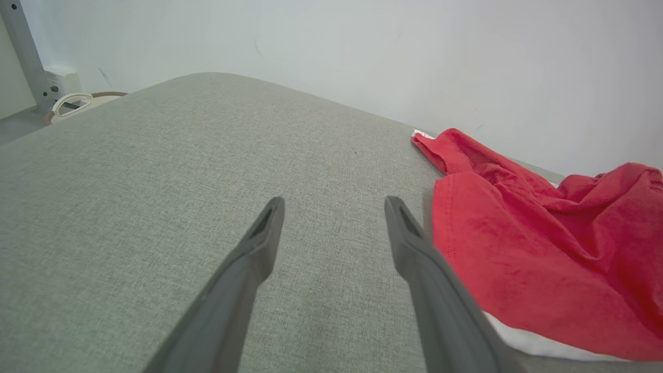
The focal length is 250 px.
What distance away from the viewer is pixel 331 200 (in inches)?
8.72

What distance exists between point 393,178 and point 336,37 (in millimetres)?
409

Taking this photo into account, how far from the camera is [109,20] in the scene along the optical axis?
0.584 meters

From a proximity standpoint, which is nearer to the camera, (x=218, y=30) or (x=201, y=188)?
(x=201, y=188)

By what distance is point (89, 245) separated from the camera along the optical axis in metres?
0.155

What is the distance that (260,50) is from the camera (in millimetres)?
574

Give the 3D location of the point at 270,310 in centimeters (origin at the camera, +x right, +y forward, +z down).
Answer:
(-3.5, 15.1, 7.9)

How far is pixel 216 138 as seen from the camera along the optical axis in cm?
25.9

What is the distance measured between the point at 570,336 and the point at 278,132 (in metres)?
0.305

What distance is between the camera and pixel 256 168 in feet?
0.768

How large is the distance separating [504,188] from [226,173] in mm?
275

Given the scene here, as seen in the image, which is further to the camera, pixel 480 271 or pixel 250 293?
pixel 480 271

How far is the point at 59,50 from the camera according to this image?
2.084ft

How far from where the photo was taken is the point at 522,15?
468mm

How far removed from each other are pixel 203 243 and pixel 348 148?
0.598 feet

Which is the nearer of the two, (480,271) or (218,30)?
(480,271)

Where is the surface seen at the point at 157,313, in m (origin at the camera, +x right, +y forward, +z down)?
(-0.095, 0.138, 0.076)

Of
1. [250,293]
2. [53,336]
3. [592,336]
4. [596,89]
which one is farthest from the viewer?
[596,89]

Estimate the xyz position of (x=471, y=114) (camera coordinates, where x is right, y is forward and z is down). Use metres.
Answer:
(0.330, 0.576, -0.147)

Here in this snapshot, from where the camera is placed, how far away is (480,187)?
235 mm

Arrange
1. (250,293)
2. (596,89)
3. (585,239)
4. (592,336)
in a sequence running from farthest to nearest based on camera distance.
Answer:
1. (596,89)
2. (585,239)
3. (592,336)
4. (250,293)

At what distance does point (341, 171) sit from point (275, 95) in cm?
20.5

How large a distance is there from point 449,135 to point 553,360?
0.240m
